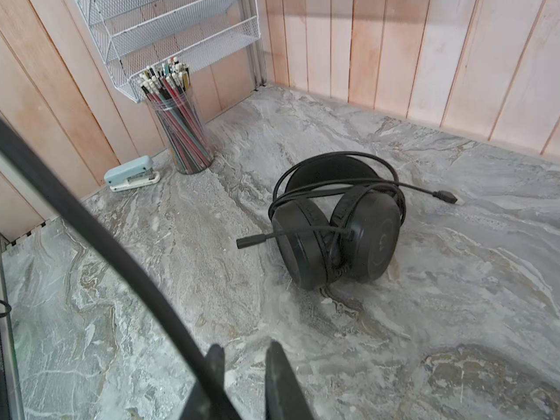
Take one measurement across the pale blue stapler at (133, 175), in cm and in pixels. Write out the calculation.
Actual span ≈ 9.9 cm
Opposite edges: (108, 185), (153, 168)
Span in the image = √((153 − 108)² + (185 − 168)²) = 48 px
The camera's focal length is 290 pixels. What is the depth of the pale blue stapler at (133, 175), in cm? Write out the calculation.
Distance = focal length × actual span / span in the image = 290 × 9.9 / 48 = 59.8 cm
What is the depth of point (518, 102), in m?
0.45
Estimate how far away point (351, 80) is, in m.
0.66
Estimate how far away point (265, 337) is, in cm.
33.5
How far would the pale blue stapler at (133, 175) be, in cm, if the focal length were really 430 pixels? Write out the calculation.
Distance = focal length × actual span / span in the image = 430 × 9.9 / 48 = 88.7 cm
